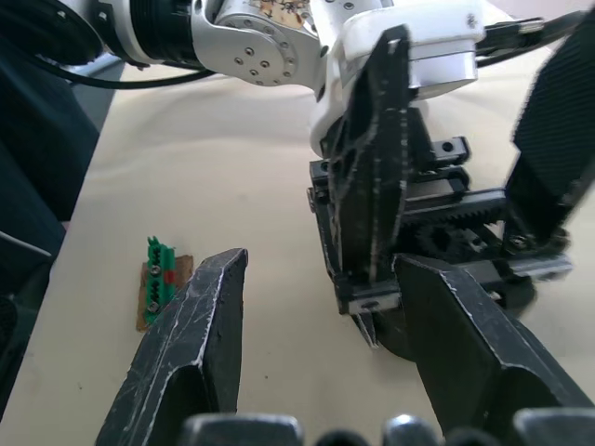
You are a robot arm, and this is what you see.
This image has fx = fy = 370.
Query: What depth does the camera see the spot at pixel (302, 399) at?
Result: Depth: 5.7 inches.
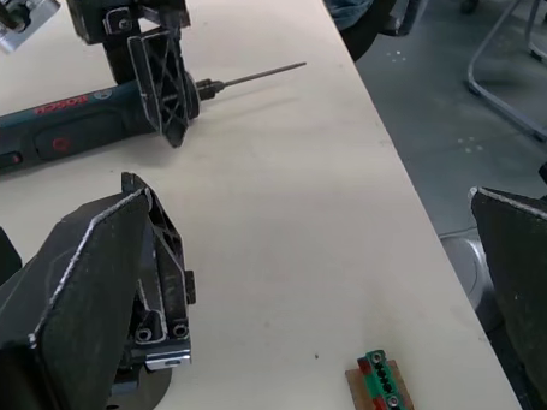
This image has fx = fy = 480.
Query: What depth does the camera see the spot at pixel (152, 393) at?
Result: Depth: 8.6 inches.
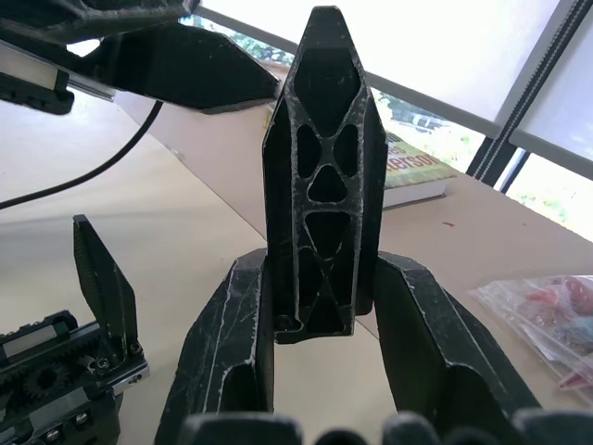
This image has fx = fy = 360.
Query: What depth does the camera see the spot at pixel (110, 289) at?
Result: Depth: 5.4 inches.
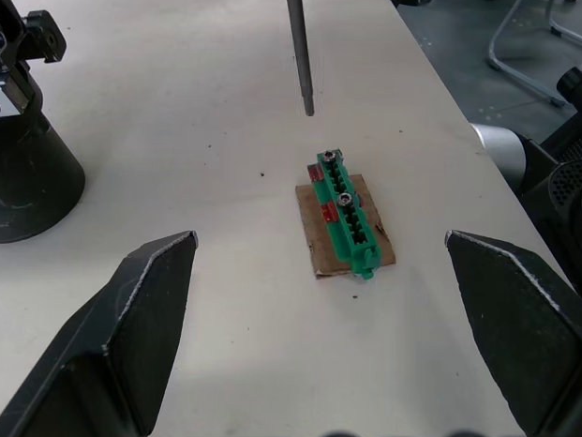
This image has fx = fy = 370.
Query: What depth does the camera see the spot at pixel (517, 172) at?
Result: Depth: 12.2 inches.
